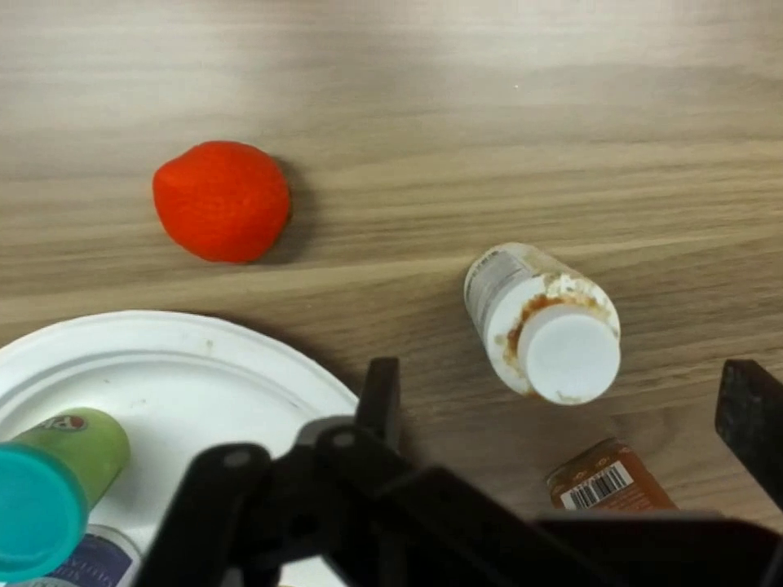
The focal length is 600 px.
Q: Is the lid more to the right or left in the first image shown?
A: right
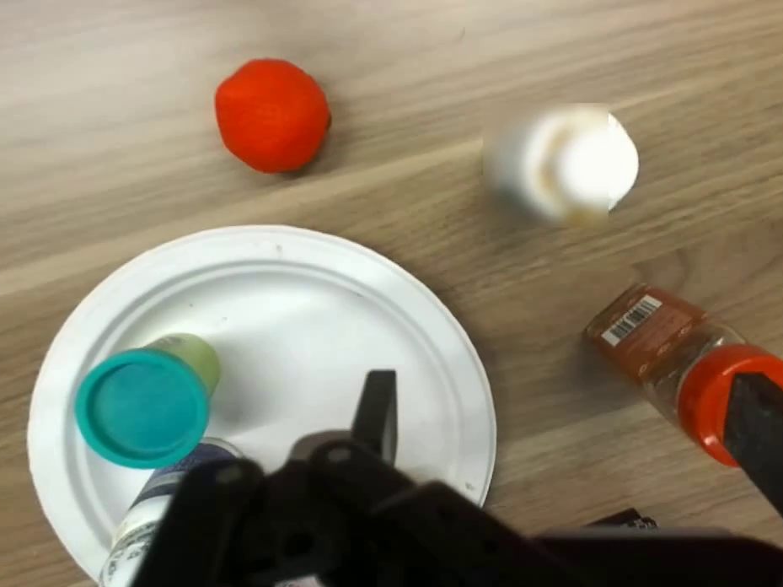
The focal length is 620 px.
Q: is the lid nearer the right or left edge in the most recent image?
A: left
